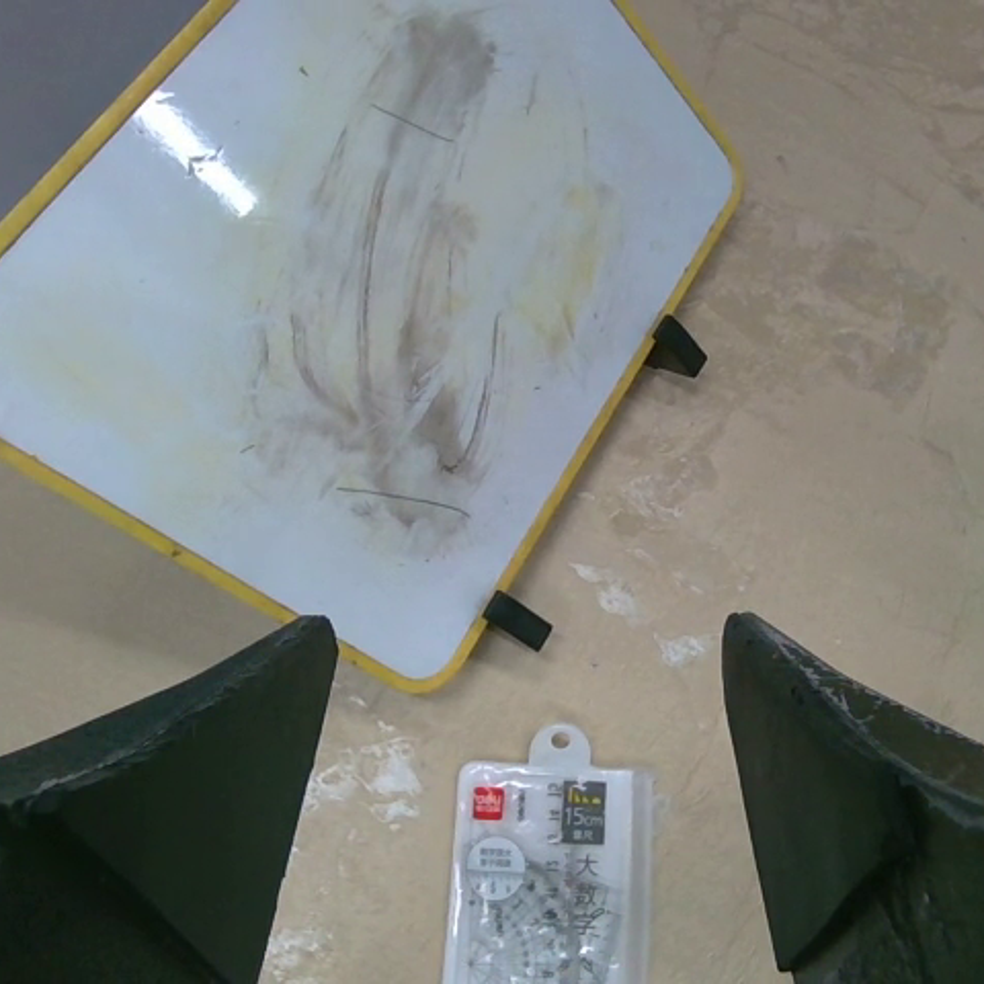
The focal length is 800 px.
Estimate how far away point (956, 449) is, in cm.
39.2
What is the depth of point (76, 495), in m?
0.24
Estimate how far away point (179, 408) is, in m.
0.26
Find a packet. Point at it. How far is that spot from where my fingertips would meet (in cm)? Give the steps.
Where the fingertips would meet: at (525, 633), depth ~ 14.8 cm
Packet: at (550, 872), depth ~ 32.5 cm
Ahead = object depth - fingertip depth = 32.5 - 14.8 = 17.7 cm
Right of the fingertips ~ 0.0 cm
Down from the fingertips ~ 12.8 cm
Straight-line distance = sqrt(ahead**2 + right**2 + down**2) = sqrt(17.7**2 + 0.0**2 + 12.8**2) = 21.8 cm
